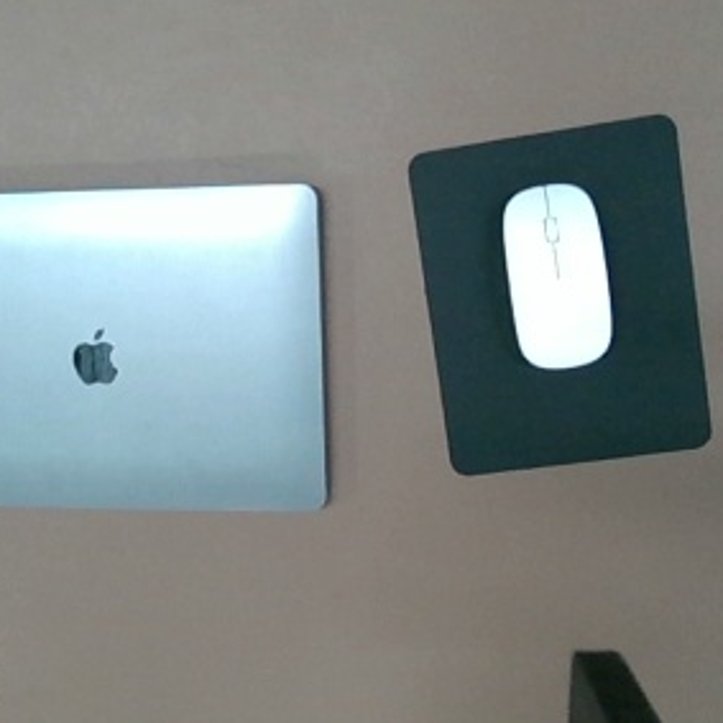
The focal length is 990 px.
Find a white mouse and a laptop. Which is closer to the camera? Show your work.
White mouse: pixel (550, 220), depth ≈ 59.3 cm
Laptop: pixel (95, 348), depth ≈ 65.4 cm
Compare the depths: 59.3 < 65.4
Closer to the camera: white mouse
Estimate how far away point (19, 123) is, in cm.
64.9
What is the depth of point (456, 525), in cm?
64.8
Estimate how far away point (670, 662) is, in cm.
64.2
